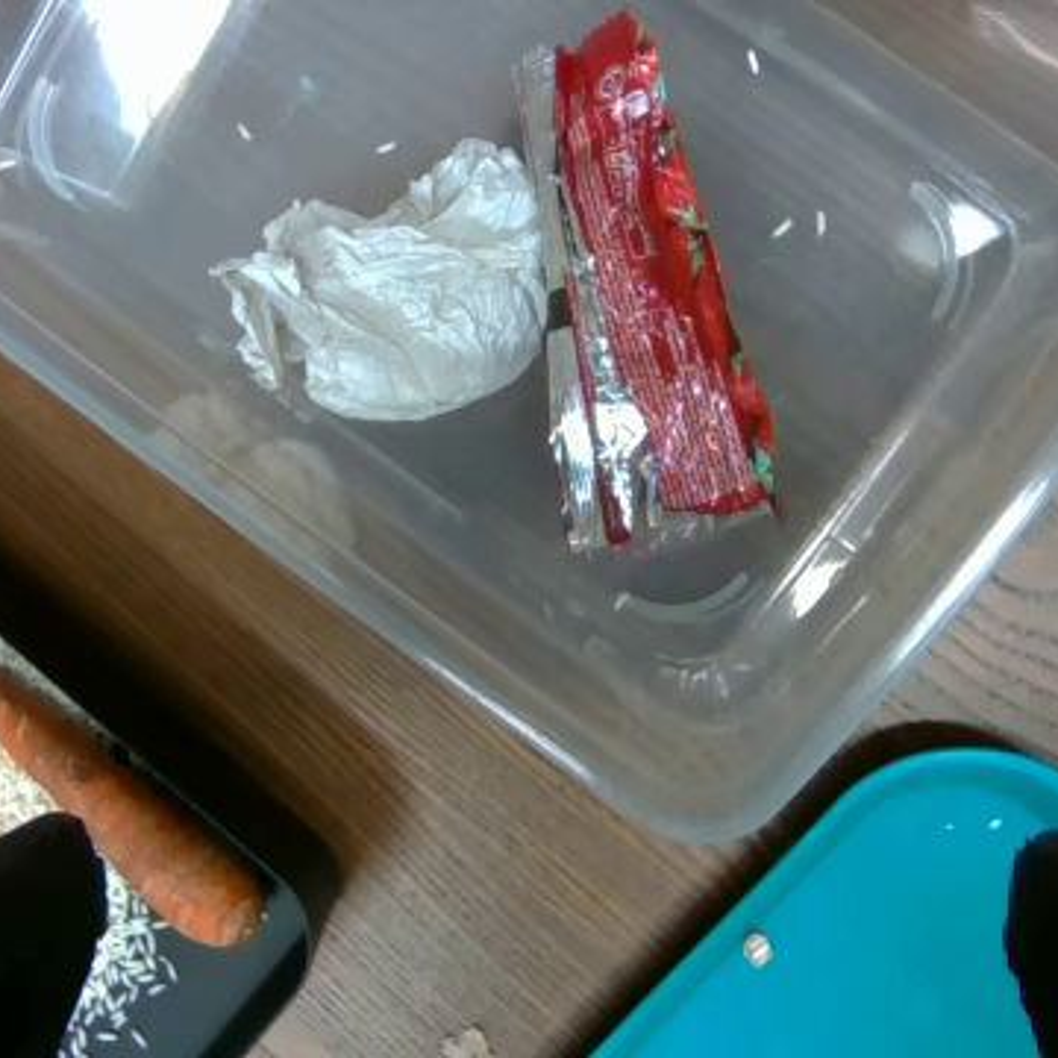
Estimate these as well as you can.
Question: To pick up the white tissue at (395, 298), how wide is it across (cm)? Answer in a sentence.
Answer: Side to side, the width of the white tissue at (395, 298) is about 5.4 cm.

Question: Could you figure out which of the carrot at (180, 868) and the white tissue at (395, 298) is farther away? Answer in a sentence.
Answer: Of the carrot at (180, 868) and the white tissue at (395, 298), the more distant from the viewpoint is the carrot.

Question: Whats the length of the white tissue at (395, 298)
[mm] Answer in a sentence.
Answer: End to end, the white tissue at (395, 298) spans about 86 mm.

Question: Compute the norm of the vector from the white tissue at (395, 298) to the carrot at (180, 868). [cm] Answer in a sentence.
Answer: The real-world distance between the white tissue at (395, 298) and the carrot at (180, 868) is approximately 18.4 cm.

